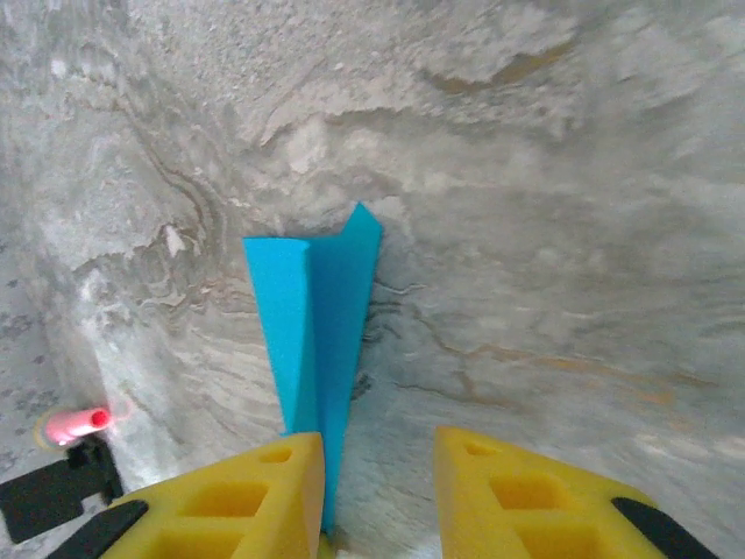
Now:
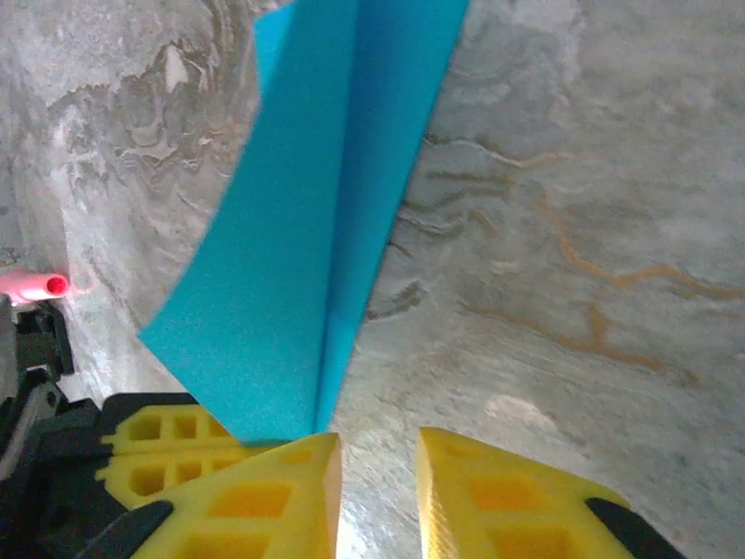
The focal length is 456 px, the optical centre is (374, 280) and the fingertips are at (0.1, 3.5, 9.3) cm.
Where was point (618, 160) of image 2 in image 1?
[448, 286]
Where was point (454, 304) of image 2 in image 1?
[390, 384]
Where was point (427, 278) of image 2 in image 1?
[371, 370]
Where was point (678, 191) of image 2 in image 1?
[479, 302]
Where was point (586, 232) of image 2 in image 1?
[445, 329]
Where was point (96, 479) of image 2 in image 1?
out of view
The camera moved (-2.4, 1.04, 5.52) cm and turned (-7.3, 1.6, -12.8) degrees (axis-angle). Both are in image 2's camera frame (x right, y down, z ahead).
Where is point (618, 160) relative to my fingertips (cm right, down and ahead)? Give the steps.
In image 1: (448, 286)
Lens distortion: small
Without the rotation = (448, 286) rotated by (7.3, -1.6, 12.8) degrees = (439, 243)
Parallax in x = 439 − 618 = -179 px
Pixels from centre = 439 − 374 = 65 px
Depth = (focal length × move right − pixels from centre × move ahead) ÷ parallax = (456 × (-2.4) − 65 × 5.52) ÷ (-179) = (-1094.4 − 358.8) ÷ (-179) = -1453.2 ÷ (-179) = 8.1 cm
Right of the camera = (x − centre x) × depth ÷ focal length = (618 − 374) × 8.1 ÷ 456 = 4.3 cm
Down from the camera = (y − centre y) × depth ÷ focal length = (160 − 280) × 8.1 ÷ 456 = -2.1 cm
From the fingertips = (right, down, depth) − fingertips = (4.3, -2.1, 8.1) − (0.1, 3.5, 9.3) = (4.2, -5.6, -1.2) cm
Between the fingers? no
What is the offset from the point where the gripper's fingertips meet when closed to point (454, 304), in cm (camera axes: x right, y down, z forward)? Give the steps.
In image 1: (390, 384)
Lens distortion: small
Without the rotation = (390, 384) rotated by (7.3, -1.6, 12.8) degrees = (361, 324)
Parallax in x = 361 − 454 = -93 px
Pixels from centre = 361 − 374 = -13 px
Depth = (focal length × move right − pixels from centre × move ahead) ÷ parallax = (456 × (-2.4) − (-13) × 5.52) ÷ (-93) = (-1094.4 − (-71.76)) ÷ (-93) = -1022.64 ÷ (-93) = 11.0 cm
Right of the camera = (x − centre x) × depth ÷ focal length = (454 − 374) × 11.0 ÷ 456 = 1.9 cm
Down from the camera = (y − centre y) × depth ÷ focal length = (304 − 280) × 11.0 ÷ 456 = 0.6 cm
From the fingertips = (right, down, depth) − fingertips = (1.9, 0.6, 11.0) − (0.1, 3.5, 9.3) = (1.8, -2.9, 1.7) cm
Between the fingers? no
